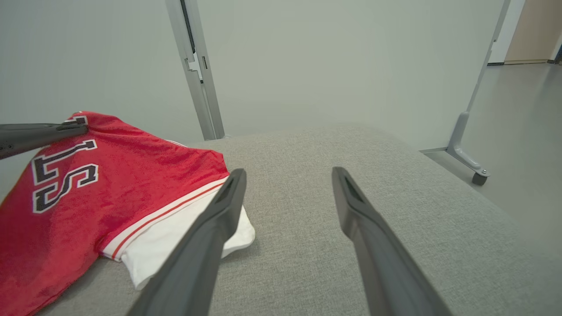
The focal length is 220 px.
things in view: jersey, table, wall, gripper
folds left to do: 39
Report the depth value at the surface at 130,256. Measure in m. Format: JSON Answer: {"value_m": 0.212}
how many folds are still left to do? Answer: 39 folds
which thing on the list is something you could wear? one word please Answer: jersey
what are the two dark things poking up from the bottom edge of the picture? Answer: they're the fingers of the gripper.
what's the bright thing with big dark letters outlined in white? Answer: it's a piece of sports clothing that looks like a jersey.
